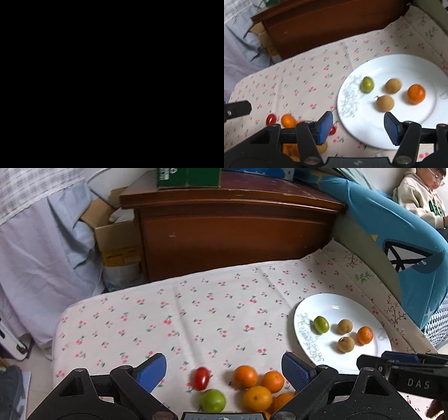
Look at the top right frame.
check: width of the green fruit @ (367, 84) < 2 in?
yes
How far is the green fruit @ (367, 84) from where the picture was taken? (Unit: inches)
10.8
